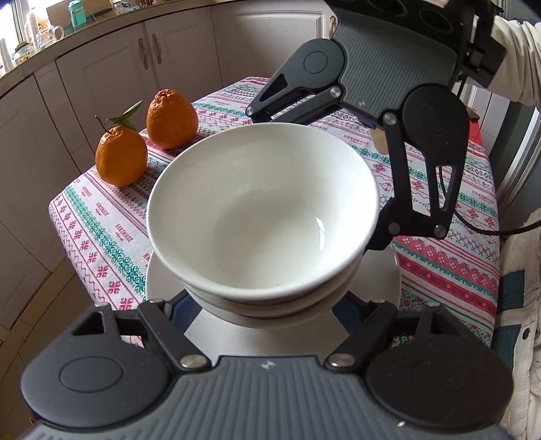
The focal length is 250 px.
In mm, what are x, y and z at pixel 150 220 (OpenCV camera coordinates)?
(-52, -3, 104)

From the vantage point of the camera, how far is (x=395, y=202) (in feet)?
0.42

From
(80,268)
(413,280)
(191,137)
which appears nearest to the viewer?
(413,280)

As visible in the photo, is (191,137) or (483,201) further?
(191,137)

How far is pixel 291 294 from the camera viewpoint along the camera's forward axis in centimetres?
7.8

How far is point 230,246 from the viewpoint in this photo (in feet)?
0.47

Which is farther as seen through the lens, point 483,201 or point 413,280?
point 483,201

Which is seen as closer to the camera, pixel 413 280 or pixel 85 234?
pixel 413 280

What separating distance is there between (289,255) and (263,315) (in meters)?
0.05

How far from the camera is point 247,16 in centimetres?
79.5

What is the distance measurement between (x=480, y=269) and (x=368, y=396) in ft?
0.81

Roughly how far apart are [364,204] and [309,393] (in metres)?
0.09

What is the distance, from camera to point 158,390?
0.05 meters

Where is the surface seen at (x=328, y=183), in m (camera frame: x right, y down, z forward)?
(0.035, -0.026, 0.143)

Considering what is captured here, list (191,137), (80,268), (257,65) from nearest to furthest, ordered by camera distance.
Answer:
1. (80,268)
2. (191,137)
3. (257,65)

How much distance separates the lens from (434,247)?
217 millimetres

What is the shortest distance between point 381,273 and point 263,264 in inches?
3.76

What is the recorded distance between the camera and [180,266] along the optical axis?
95 millimetres

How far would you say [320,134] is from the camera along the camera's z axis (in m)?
0.14

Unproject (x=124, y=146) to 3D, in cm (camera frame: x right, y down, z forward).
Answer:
(-18.2, -10.3, 27.2)

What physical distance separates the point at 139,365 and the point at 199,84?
126.3 cm

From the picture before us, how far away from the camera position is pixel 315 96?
14.4cm

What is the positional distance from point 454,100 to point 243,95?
1.534 feet
